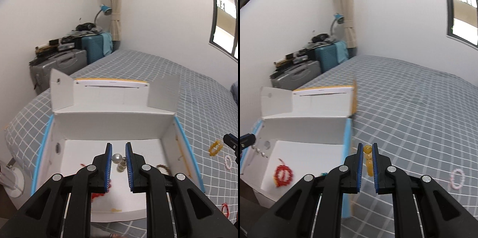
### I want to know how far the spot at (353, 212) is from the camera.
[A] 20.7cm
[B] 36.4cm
A

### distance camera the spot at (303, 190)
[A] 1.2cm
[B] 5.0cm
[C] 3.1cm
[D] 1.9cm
B

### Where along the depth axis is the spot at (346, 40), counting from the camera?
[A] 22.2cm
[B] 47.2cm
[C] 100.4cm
C

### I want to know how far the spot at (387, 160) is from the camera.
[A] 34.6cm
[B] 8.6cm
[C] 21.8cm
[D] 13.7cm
B

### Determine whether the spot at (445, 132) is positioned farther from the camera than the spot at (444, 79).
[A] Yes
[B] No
B

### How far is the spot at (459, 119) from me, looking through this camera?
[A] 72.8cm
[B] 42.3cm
B

